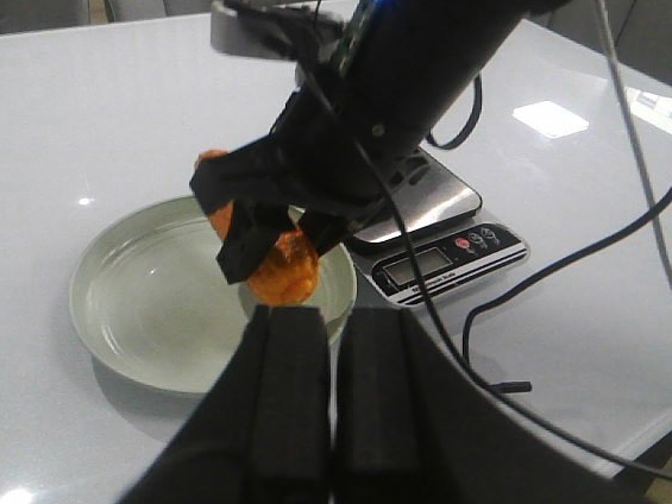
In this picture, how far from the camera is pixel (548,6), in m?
0.227

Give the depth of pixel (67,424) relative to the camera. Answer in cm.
35.5

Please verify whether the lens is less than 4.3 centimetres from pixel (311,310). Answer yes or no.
No

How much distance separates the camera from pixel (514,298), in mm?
476

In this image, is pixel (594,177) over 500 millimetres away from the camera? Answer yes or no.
Yes

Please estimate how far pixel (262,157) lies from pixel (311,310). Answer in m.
0.192

